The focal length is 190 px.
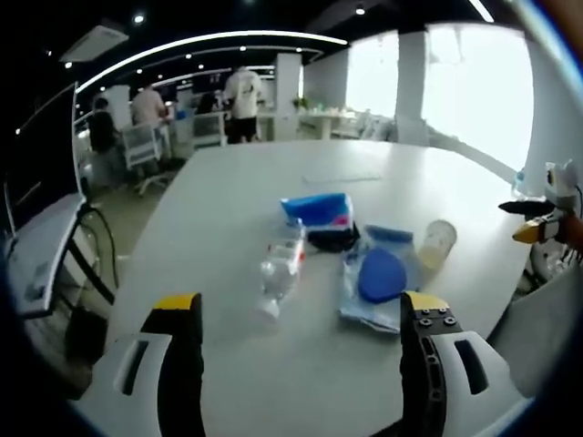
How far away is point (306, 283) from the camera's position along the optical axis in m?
0.271

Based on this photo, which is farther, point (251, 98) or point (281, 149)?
point (251, 98)

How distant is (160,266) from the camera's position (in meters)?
0.270

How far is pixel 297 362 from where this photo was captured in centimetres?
16.9

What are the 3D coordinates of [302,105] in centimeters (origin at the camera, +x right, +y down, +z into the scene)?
(6.9, -204.1, 326.7)

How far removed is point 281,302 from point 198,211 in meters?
0.311

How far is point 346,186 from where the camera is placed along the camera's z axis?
1.845 ft

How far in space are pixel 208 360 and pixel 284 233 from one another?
25.9 centimetres

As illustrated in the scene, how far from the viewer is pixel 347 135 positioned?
252.8cm

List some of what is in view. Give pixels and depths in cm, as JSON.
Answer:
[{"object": "bench", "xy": [273, 181], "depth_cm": 57.2}, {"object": "bottle", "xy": [281, 264], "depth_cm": 23.5}]

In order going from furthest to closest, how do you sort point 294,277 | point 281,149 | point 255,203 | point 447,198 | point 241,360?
1. point 281,149
2. point 447,198
3. point 255,203
4. point 294,277
5. point 241,360

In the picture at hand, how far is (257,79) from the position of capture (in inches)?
83.45

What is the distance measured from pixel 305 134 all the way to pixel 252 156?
4150mm

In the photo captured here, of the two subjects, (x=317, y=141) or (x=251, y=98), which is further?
(x=251, y=98)

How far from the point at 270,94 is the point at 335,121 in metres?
2.913

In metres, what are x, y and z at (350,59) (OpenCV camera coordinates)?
(1.202, -3.613, 3.386)

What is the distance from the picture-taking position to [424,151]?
3.970ft

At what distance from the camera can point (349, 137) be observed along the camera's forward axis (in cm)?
250.8
